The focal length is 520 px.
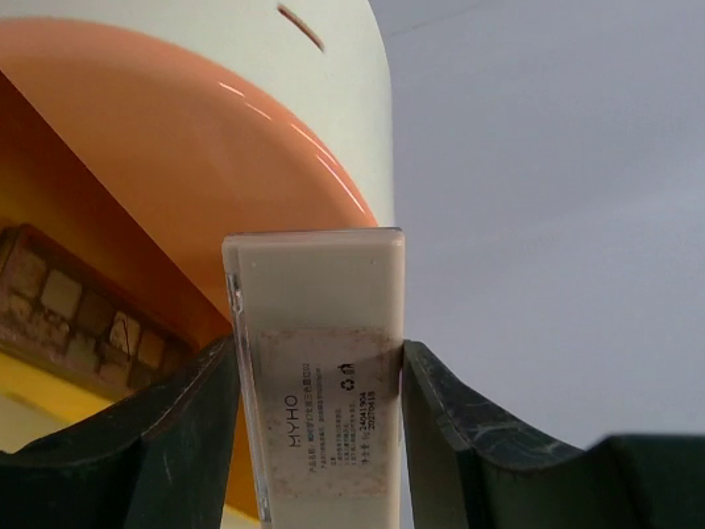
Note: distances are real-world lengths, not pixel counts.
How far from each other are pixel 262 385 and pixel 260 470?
0.034 metres

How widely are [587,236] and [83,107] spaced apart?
521mm

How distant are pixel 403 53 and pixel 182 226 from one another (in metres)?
0.477

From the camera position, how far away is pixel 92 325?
24.4cm

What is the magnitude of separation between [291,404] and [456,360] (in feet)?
1.600

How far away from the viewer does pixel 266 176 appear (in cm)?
16.9

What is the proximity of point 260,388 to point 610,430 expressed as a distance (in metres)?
0.543

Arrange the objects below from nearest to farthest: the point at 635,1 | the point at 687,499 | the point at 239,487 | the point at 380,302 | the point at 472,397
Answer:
the point at 687,499 < the point at 472,397 < the point at 380,302 < the point at 239,487 < the point at 635,1

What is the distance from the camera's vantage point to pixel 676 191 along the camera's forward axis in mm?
528

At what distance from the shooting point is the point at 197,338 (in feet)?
1.035

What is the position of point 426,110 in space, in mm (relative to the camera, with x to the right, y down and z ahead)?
(82, -172, 589)

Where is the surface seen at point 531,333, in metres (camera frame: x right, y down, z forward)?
(0.200, 0.077, 0.580)

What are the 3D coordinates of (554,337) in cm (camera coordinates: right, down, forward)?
(22.3, 8.0, 57.3)

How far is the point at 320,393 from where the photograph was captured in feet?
0.463

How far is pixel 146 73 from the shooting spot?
0.145m

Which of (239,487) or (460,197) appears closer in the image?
(239,487)

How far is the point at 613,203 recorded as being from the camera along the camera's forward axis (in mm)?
545

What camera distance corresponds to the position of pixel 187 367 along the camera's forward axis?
113 mm

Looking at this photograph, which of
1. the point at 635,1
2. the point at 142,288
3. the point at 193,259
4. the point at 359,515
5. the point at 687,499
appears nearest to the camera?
the point at 687,499

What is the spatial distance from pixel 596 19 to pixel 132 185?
531 mm

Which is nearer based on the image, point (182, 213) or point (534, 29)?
point (182, 213)

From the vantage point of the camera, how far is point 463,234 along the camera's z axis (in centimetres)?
59.0

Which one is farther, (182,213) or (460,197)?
(460,197)
